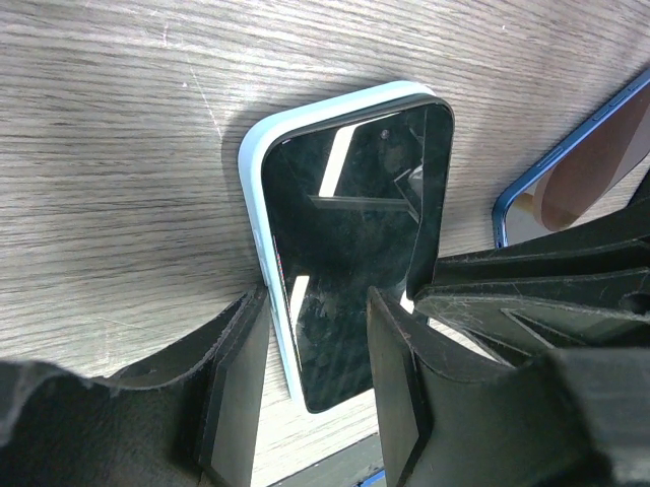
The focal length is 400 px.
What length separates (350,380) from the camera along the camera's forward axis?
0.193m

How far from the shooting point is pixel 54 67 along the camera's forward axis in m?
0.086

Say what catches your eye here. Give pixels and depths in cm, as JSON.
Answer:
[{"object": "light-blue shell", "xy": [256, 162], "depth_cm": 11.2}, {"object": "dark-blue-rimmed phone", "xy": [570, 172], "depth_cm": 23.2}]

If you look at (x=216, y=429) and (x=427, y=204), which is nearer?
(x=216, y=429)

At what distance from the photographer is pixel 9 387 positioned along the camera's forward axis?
1.28 inches

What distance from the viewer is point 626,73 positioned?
227mm

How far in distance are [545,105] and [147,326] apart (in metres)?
0.206

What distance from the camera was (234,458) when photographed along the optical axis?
8.9cm

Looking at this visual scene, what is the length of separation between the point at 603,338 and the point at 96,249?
0.582 feet

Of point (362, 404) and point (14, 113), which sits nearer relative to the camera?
point (14, 113)

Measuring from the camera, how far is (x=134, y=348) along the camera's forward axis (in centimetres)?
13.3

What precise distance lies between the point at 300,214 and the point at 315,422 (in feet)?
0.477

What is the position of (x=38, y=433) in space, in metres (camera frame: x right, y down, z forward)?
(-0.024, 0.016, 0.033)

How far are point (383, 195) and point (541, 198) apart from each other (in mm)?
136

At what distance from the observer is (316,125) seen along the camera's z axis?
116 mm

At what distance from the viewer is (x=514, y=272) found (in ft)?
0.560

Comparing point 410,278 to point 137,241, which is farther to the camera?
point 410,278

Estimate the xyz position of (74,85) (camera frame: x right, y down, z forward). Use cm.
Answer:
(-5.7, -3.6, 8.9)
